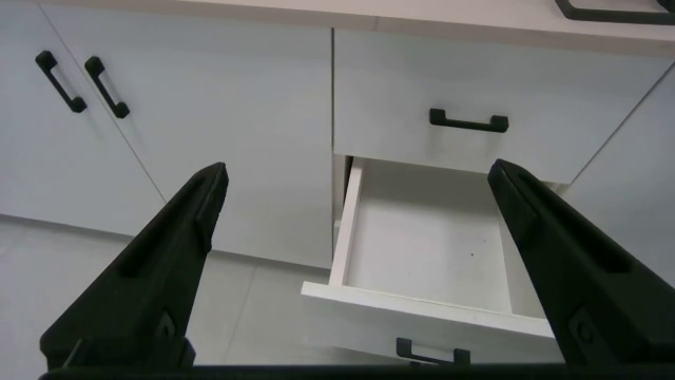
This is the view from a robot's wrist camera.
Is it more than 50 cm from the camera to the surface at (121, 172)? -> Yep.
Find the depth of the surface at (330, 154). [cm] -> About 55.9 cm.
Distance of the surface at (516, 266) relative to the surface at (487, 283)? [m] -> About 0.057 m.
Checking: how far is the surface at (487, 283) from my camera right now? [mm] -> About 608 mm.
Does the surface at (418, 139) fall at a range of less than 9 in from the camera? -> Nope.
